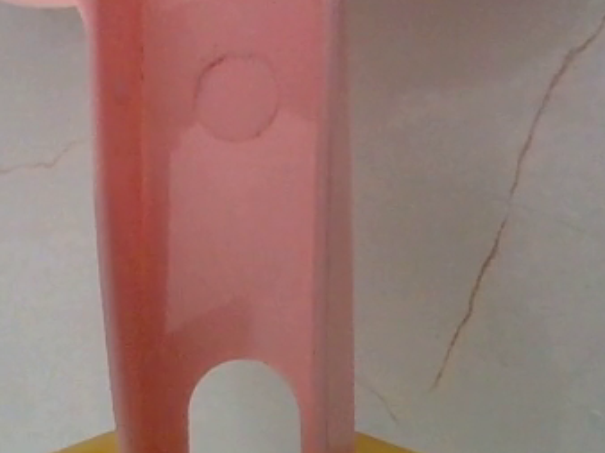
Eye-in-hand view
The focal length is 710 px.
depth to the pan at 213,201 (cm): 7.4
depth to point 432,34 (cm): 12.7
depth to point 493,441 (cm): 13.0
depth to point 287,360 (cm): 7.5
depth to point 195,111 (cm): 7.4
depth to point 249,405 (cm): 13.6
